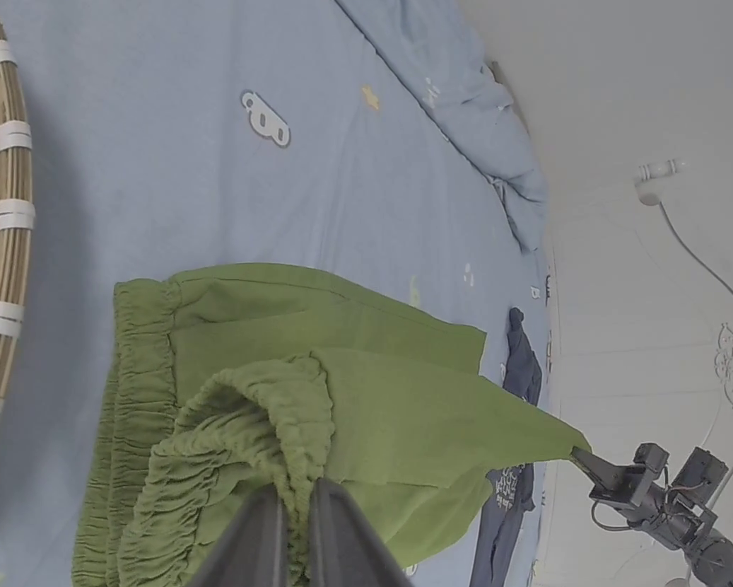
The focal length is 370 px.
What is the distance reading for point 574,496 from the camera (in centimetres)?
88.2

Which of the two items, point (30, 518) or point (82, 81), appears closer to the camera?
point (30, 518)

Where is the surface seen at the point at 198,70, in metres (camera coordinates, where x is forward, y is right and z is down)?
(0.213, -0.110, -0.158)

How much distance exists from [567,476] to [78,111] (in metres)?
1.220

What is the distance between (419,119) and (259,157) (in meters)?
0.351

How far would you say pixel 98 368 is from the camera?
0.467 feet

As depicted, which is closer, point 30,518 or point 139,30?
point 30,518

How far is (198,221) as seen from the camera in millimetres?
201

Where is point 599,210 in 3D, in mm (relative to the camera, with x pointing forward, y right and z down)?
(1210, 835, -292)

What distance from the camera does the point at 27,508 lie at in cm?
10.1

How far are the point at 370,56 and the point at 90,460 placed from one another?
51.2 cm

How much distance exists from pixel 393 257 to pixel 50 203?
311 mm

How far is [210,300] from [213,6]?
0.240m

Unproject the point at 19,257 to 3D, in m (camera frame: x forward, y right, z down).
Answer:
(0.072, -0.094, -0.011)

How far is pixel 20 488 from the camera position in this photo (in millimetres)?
101

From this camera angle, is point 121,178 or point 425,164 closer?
point 121,178

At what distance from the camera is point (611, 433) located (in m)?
0.904

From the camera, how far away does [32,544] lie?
0.098 metres

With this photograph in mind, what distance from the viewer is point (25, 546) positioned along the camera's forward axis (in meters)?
0.095

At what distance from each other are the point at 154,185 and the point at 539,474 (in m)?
1.076

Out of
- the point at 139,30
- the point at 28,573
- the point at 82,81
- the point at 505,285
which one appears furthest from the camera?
the point at 505,285

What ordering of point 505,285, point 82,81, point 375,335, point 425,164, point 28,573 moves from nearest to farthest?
point 28,573
point 82,81
point 375,335
point 425,164
point 505,285

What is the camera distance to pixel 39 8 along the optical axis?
0.121m
